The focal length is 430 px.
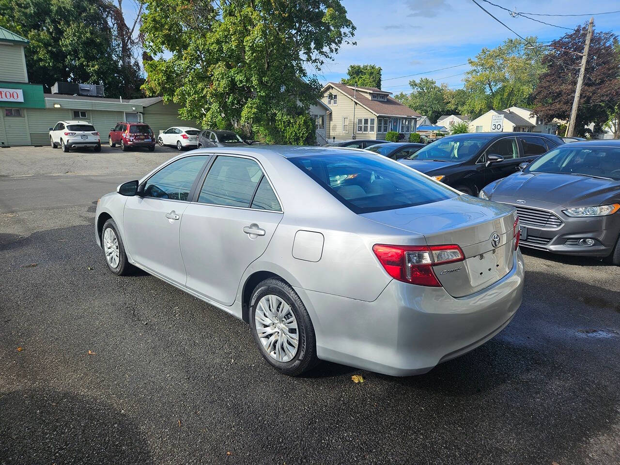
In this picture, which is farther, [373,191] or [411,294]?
[373,191]

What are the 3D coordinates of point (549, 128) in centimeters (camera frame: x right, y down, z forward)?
(3750, -1634, 6700)

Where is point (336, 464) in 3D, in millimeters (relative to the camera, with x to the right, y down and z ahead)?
(140, 1233, 2271)

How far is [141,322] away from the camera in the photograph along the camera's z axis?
3922 millimetres

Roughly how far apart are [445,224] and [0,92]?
3241 cm

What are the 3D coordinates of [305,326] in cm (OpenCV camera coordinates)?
(-3, 62, 279)

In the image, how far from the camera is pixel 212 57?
78.4ft

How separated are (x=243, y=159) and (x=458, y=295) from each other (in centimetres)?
200

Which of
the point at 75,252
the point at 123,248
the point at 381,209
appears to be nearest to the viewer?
the point at 381,209

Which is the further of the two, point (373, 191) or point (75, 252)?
point (75, 252)

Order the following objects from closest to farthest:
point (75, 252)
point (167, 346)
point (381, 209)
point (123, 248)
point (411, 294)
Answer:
point (411, 294) < point (381, 209) < point (167, 346) < point (123, 248) < point (75, 252)

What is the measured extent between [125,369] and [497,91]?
83705 millimetres

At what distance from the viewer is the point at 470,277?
103 inches

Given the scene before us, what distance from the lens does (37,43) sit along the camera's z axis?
36844 mm

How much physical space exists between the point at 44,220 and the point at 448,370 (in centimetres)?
801

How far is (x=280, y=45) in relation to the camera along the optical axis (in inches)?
912

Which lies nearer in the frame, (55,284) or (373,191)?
(373,191)

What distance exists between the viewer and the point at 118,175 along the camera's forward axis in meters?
17.5

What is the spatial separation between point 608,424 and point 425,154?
23.5ft

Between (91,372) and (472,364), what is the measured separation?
282 centimetres

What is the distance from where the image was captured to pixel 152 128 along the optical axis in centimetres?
3547

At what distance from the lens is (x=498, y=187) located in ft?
21.1

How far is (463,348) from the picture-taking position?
2.63 meters
